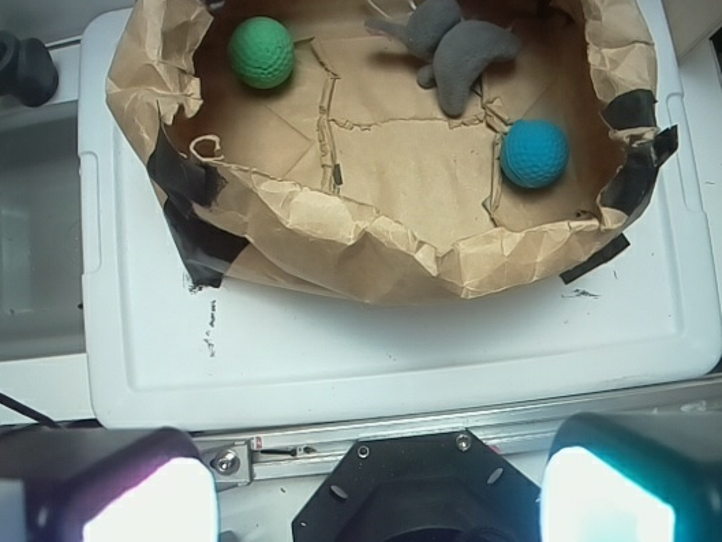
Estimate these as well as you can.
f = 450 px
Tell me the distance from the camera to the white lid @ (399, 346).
11.1 inches.
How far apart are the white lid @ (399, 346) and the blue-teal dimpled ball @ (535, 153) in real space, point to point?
5.6 inches.
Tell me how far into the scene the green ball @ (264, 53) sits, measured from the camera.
10.6 inches.
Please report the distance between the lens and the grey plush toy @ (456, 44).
10.5 inches.
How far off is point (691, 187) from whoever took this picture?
11.5 inches.
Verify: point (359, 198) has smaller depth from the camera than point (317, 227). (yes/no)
No.
